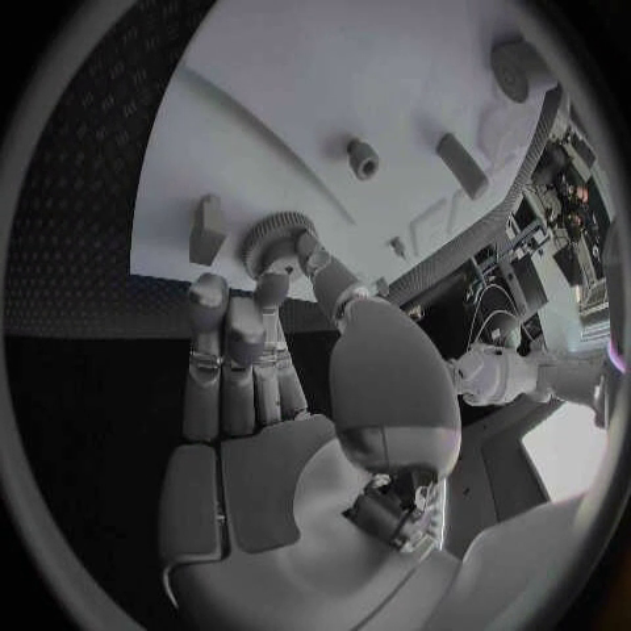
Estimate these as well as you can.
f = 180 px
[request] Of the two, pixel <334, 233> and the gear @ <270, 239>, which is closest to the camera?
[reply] The gear @ <270, 239> sits closer.
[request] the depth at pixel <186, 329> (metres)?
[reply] Close to 0.190 metres.
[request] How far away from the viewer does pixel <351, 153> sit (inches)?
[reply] Somewhere near 2.7 inches.
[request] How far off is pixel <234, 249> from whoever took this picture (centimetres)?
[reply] That's 12.1 centimetres.
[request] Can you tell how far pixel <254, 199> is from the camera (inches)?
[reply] 3.7 inches or so.
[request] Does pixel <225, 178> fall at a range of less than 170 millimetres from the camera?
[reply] Yes.
